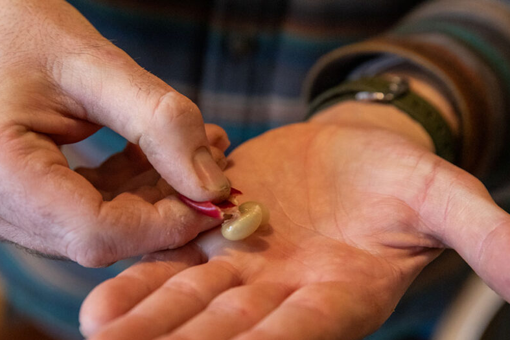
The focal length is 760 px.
If I'm looking through this camera, how far away is the watch at pixel (397, 99), in m?
0.350 m

